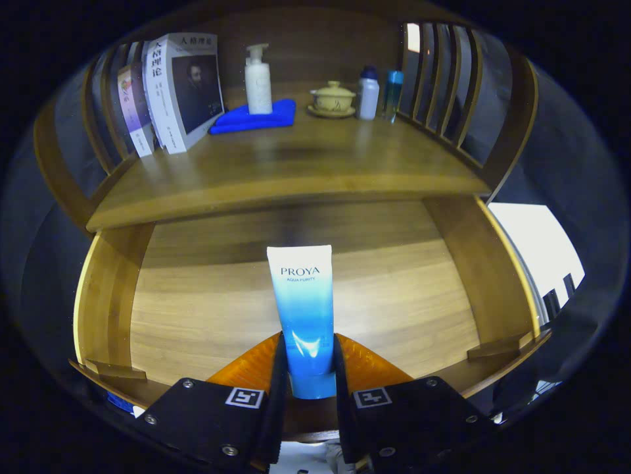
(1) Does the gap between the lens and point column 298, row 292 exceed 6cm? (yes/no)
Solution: Yes
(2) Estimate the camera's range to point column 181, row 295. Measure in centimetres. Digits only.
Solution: 23.5
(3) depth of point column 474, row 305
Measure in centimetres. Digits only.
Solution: 22.6
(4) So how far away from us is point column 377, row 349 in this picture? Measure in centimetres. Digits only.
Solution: 20.7
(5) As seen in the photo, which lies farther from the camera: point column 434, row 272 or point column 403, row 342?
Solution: point column 434, row 272
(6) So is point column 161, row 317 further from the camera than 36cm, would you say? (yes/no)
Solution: No
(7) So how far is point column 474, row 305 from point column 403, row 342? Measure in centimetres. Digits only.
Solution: 12.6
